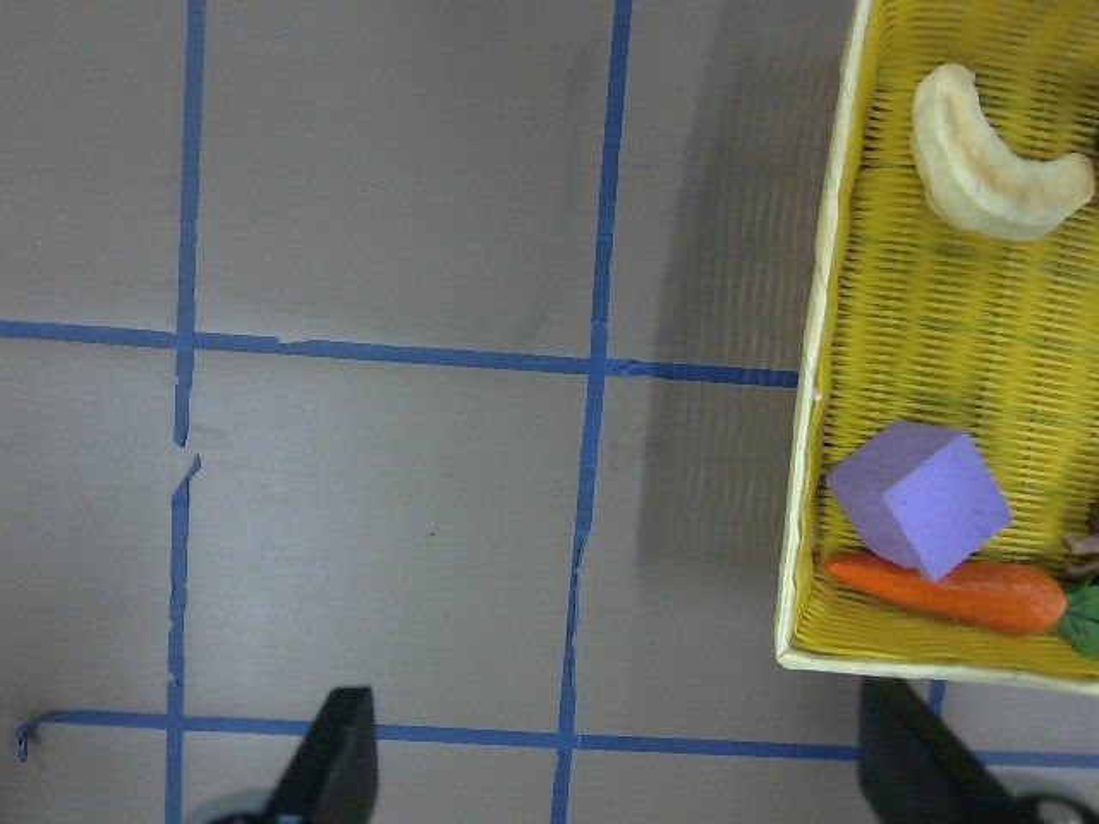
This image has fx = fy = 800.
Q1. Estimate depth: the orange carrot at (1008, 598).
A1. 461 mm.

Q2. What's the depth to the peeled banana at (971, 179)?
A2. 426 mm.

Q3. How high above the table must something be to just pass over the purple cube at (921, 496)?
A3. 78 mm.

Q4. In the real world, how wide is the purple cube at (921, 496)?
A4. 78 mm.

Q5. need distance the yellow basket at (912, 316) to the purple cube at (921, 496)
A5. 121 mm.

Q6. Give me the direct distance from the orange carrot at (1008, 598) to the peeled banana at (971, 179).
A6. 239 mm.

